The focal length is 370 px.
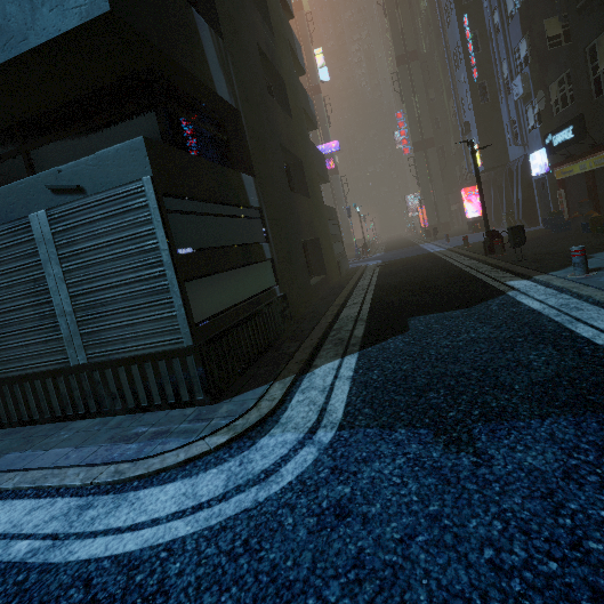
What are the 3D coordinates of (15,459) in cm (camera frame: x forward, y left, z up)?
(448, 348, -190)

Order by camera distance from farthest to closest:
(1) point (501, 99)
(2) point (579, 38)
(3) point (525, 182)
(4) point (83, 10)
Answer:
(1) point (501, 99) → (3) point (525, 182) → (2) point (579, 38) → (4) point (83, 10)

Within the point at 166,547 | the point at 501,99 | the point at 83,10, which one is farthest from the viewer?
the point at 501,99

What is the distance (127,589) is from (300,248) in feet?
30.9

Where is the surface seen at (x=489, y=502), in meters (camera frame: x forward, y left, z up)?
(2.33, -1.14, -1.22)

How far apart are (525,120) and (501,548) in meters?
22.8

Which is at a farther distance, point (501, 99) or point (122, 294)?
point (501, 99)

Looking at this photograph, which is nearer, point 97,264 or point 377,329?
point 97,264

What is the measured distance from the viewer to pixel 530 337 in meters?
4.79

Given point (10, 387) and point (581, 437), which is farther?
point (10, 387)

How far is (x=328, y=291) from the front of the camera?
13093mm

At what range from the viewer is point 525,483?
2.42m

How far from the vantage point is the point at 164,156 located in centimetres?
474

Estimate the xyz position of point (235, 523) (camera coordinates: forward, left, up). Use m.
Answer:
(2.64, 0.47, -1.54)

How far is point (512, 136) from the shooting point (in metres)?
19.8

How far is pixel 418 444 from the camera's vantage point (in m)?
3.07

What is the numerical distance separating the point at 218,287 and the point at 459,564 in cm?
457

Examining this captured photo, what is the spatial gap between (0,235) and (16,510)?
3.71m

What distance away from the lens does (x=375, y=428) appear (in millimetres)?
3457

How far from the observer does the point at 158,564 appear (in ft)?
7.97

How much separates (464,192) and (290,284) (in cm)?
3399

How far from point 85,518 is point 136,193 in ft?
11.3

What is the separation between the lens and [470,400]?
3.58 meters
